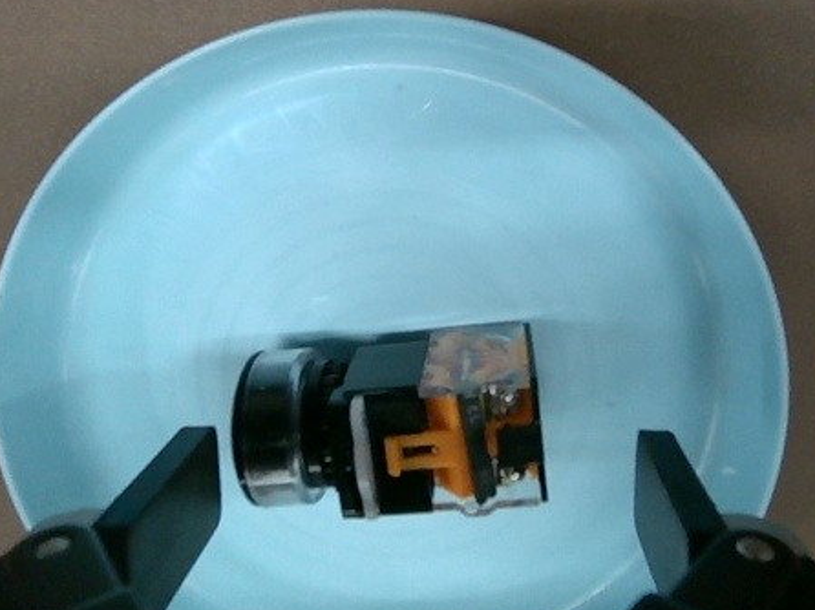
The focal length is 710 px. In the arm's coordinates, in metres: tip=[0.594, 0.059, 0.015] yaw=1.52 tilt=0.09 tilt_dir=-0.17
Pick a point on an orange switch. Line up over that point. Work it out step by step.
Orange switch: pixel (412, 422)
Spot straight below the gripper: (427, 469)
Gap right in the picture ≈ -0.002 m
Gap up in the picture ≈ 0.019 m
Picture right, in the arm's axes = (cos(yaw), sin(yaw)) = (cos(1.52), sin(1.52)) = (0.051, 0.999)
Picture up, in the arm's axes = (-sin(yaw), cos(yaw)) = (-0.999, 0.051)
Move = gap right × picture right + gap up × picture up = -0.002 × (0.051, 0.999) + 0.019 × (-0.999, 0.051) = (-0.019, -0.001) m
Target = tip + move = (0.594, 0.059) + (-0.019, -0.001) = (0.575, 0.058) m
Length of the move = √((-0.019)² + (-0.001)²) = 0.019 m
Already lined up (within 0.02 m)? 0.019 < 0.02, so yes
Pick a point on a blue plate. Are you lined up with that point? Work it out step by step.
Blue plate: pixel (83, 212)
Spot straight below the gripper: (427, 469)
Gap right in the picture ≈ -0.077 m
Gap up in the picture ≈ 0.061 m
Picture right, in the arm's axes = (cos(yaw), sin(yaw)) = (cos(1.52), sin(1.52)) = (0.051, 0.999)
Picture up, in the arm's axes = (-sin(yaw), cos(yaw)) = (-0.999, 0.051)
Move = gap right × picture right + gap up × picture up = -0.077 × (0.051, 0.999) + 0.061 × (-0.999, 0.051) = (-0.065, -0.074) m
Target = tip + move = (0.594, 0.059) + (-0.065, -0.074) = (0.529, -0.015) m
Length of the move = √((-0.065)² + (-0.074)²) = 0.098 m
Lined up (within 0.02 m)? 0.098 ≥ 0.02, so no
